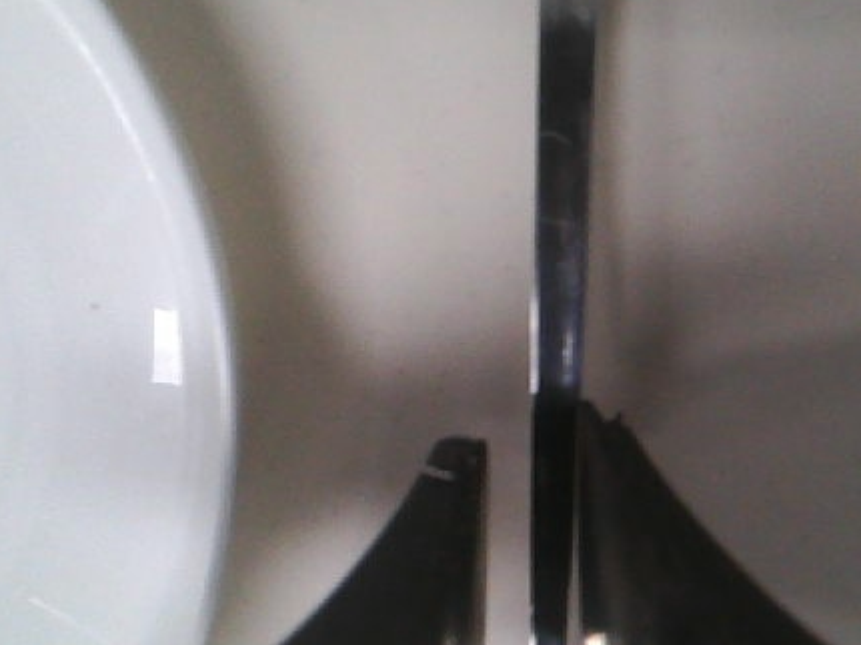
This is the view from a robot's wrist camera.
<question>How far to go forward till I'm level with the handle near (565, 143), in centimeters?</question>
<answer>Estimated 2.8 centimeters.</answer>
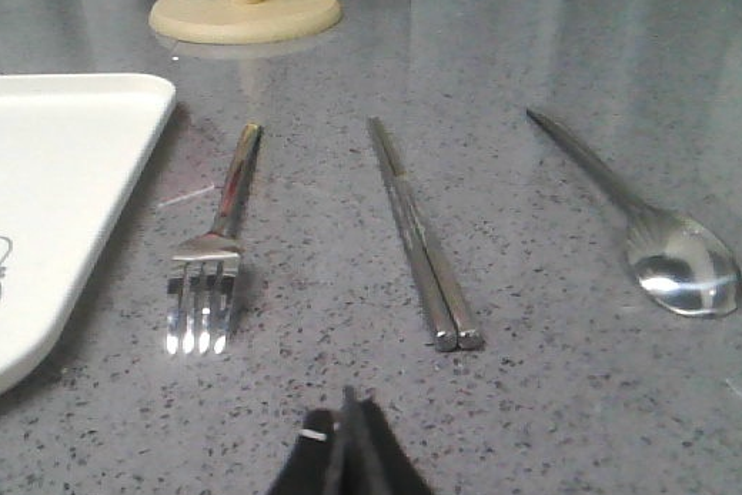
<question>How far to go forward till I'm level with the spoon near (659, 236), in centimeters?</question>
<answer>Estimated 14.8 centimeters.</answer>
